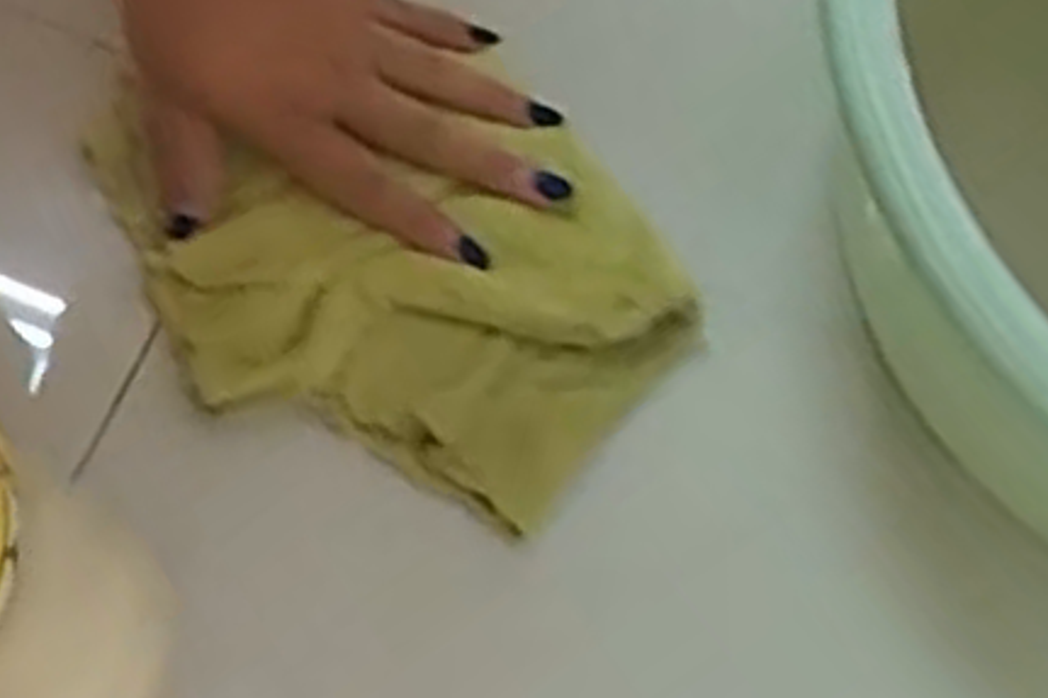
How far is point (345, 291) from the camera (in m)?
0.51
